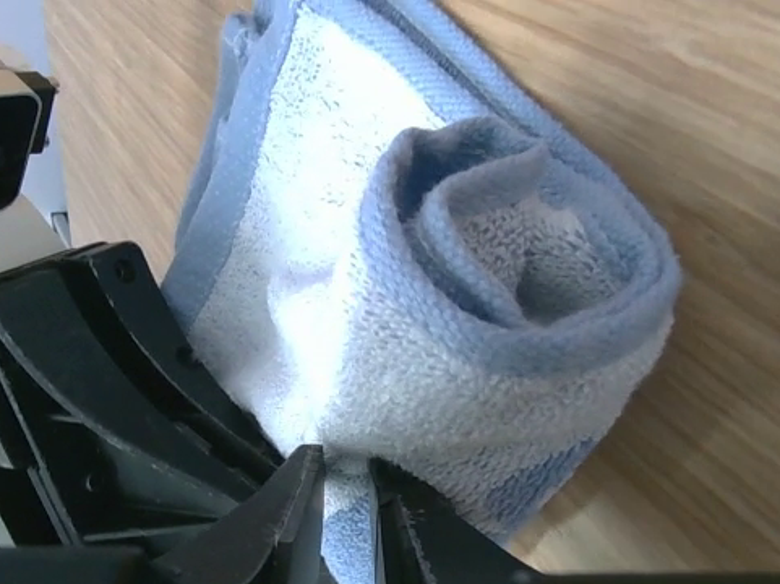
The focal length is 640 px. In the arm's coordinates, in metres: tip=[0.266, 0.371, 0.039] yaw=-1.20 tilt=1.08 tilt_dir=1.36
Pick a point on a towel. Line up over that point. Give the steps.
Towel: at (414, 278)
Going straight down, the gripper lands at: (436, 437)
Error right in the image ~ 0.039 m (measured in the arm's xy plane; from this camera angle, the point appears left of the landing spot)
Error up in the image ~ 0.051 m
Image right, in the arm's axes = (cos(yaw), sin(yaw)) = (cos(-1.20), sin(-1.20)) = (0.362, -0.932)
Image up, in the arm's axes = (-sin(yaw), cos(yaw)) = (0.932, 0.362)
Move = error right * image right + error up * image up = 0.039 * (0.362, -0.932) + 0.051 * (0.932, 0.362) = (0.062, -0.018) m
Goal = tip + move = (0.266, 0.371) + (0.062, -0.018) = (0.328, 0.353) m
Length of the move = sqrt(0.062**2 + (-0.018)**2) = 0.065 m
Lined up before the move (within 0.02 m)? 0.065 >= 0.02, so no
